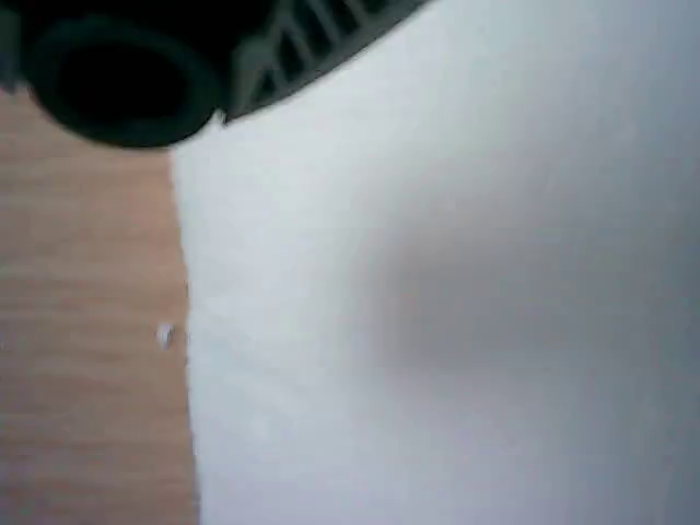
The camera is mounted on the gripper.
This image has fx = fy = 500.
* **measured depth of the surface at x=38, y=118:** 0.19m
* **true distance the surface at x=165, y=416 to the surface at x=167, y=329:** 0.03m
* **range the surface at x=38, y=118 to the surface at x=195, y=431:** 0.13m
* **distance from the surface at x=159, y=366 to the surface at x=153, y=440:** 0.03m
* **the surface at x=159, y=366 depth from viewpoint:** 0.19m
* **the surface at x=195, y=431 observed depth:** 0.19m
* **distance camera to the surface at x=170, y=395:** 0.19m
